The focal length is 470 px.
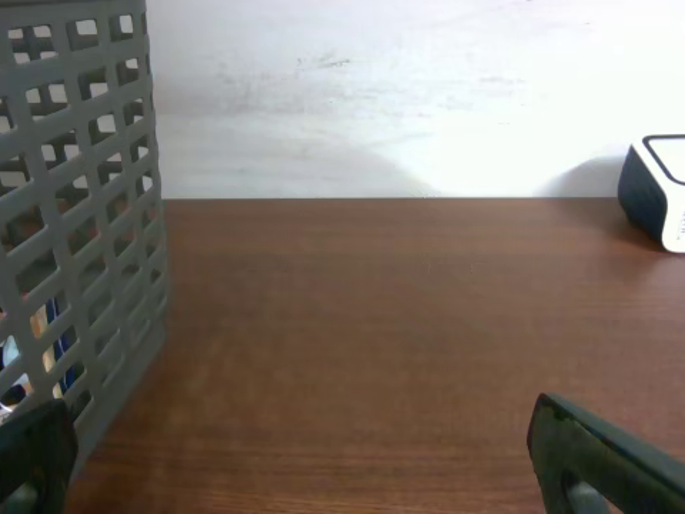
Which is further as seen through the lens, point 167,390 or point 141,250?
point 167,390

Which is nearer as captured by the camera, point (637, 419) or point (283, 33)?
point (637, 419)

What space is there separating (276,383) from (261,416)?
3.0cm

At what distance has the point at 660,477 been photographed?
6.6cm

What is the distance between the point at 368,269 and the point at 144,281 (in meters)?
0.228

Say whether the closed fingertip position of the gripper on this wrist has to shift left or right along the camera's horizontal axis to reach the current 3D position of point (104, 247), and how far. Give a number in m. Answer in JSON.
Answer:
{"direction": "left", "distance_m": 0.122}

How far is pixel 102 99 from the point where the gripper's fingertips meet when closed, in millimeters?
201

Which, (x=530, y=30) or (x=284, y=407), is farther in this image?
(x=530, y=30)

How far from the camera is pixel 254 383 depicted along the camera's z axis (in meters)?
0.330

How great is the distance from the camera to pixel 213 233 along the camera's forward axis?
0.533 meters

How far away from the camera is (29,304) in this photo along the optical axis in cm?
18.4

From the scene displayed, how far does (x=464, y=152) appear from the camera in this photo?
60.0 centimetres

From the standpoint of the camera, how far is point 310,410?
1.014 feet

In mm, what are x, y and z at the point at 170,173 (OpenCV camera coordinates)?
(-239, -116, 627)

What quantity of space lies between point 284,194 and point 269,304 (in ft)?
0.851

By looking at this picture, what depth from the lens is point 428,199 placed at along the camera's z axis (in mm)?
608

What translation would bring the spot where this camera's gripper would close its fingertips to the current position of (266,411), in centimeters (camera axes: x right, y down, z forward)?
(-4.3, 7.0, 21.3)

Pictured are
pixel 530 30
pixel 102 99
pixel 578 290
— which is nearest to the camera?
pixel 102 99

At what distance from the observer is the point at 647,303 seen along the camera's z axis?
413mm

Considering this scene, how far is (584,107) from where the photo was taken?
0.569m

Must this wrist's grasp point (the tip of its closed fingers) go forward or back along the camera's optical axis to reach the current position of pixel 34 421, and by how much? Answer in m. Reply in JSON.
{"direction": "back", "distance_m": 0.017}

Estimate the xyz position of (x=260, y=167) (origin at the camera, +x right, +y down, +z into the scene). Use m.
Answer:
(-0.112, -0.120, 0.619)

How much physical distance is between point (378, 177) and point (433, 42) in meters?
0.173

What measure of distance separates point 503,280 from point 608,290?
89 millimetres

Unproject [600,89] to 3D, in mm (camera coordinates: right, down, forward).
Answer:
(296, -194, 557)

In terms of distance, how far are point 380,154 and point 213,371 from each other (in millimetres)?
372

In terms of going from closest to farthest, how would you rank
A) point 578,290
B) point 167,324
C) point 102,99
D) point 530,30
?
point 102,99 → point 167,324 → point 578,290 → point 530,30
